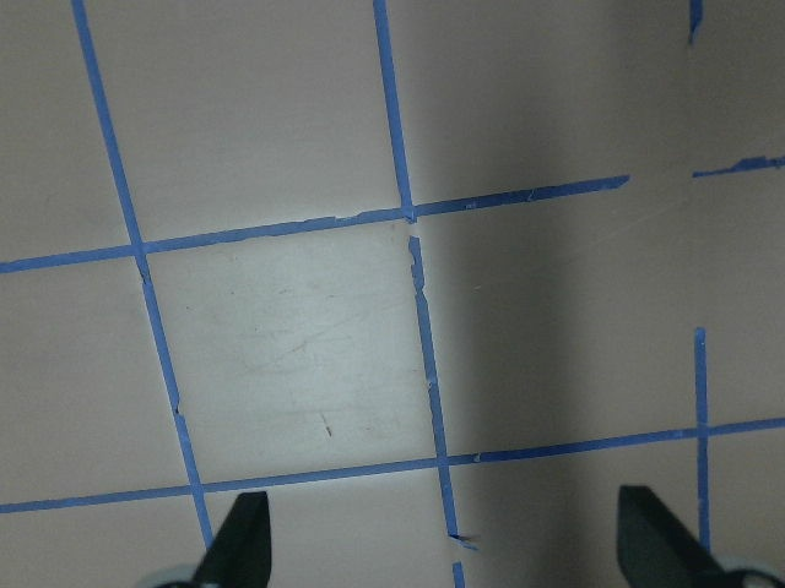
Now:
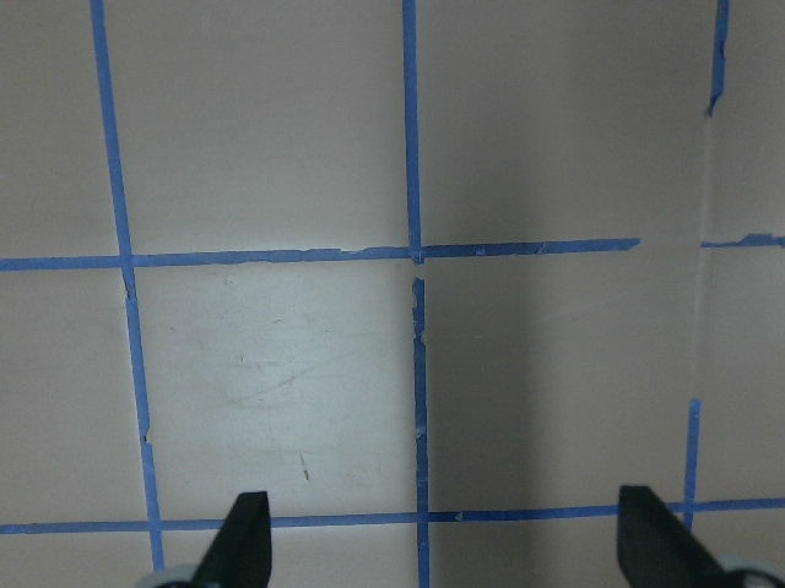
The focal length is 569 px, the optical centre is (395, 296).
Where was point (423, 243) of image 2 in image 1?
[414, 202]
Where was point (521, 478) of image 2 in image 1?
[533, 418]
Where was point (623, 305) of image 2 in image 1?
[618, 242]
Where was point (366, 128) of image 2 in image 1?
[346, 95]
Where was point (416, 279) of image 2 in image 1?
[411, 238]
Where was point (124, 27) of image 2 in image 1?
[105, 24]
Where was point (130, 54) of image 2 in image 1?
[114, 50]
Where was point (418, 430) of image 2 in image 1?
[429, 381]
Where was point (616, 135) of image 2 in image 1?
[596, 72]
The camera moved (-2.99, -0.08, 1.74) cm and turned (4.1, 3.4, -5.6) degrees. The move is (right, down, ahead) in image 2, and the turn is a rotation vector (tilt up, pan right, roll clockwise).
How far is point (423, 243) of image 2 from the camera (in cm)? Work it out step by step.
In image 1: (414, 202)
Lens distortion: small
Corrected for the turn = (414, 202) rotated by (-4.1, -3.4, 5.6) degrees = (387, 244)
Parallax in x = 387 - 423 = -36 px
Pixels from centre = 387 - 395 = -8 px
Depth = (focal length * move right - pixels from centre * move ahead) / parallax = (569 * (-2.99) - (-8) * 1.74) / (-36) = (-1701.31 - (-13.92)) / (-36) = -1687.39 / (-36) = 46.9 cm
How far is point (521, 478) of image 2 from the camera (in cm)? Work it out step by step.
In image 1: (533, 418)
Lens distortion: small
Corrected for the turn = (533, 418) rotated by (-4.1, -3.4, 5.6) degrees = (485, 471)
Parallax in x = 485 - 521 = -36 px
Pixels from centre = 485 - 395 = 90 px
Depth = (focal length * move right - pixels from centre * move ahead) / parallax = (569 * (-2.99) - 90 * 1.74) / (-36) = (-1701.31 - 156.6) / (-36) = -1857.91 / (-36) = 51.6 cm
